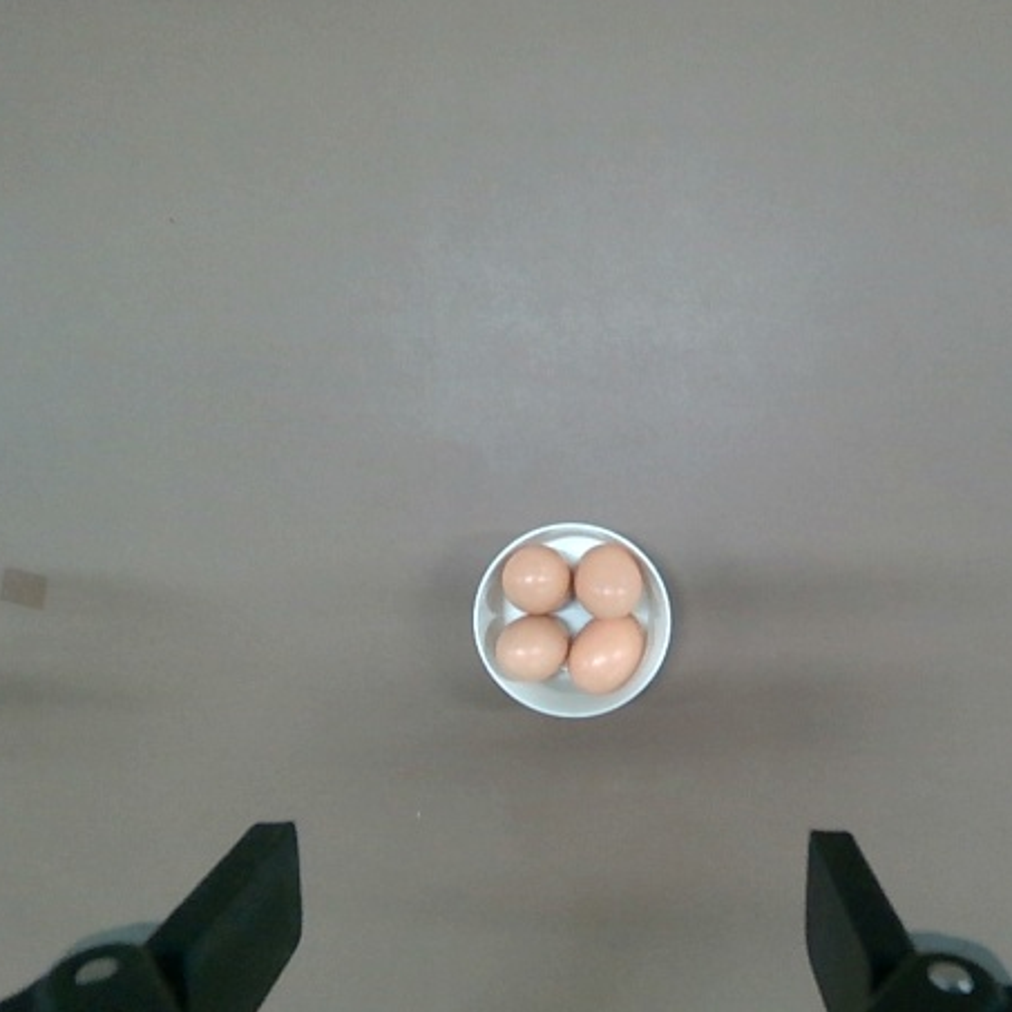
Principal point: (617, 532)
Input: Identify the egg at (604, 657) and give its position relative to the camera as x, y, z in meters, using the axes x right, y up, z backward.
Output: (-0.008, -0.075, -0.520)
